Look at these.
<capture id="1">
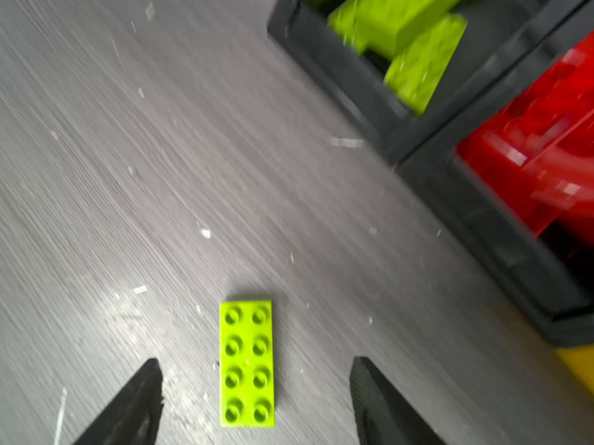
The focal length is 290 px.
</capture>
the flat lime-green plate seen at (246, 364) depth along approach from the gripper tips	0.048 meters
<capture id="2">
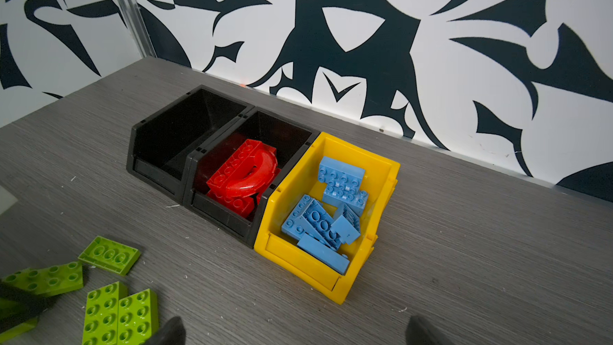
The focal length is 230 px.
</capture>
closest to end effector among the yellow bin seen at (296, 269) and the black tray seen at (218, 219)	The yellow bin
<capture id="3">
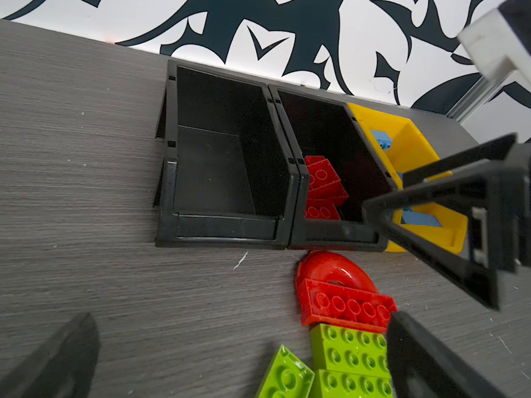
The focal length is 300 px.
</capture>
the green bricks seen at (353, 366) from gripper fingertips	0.199 meters
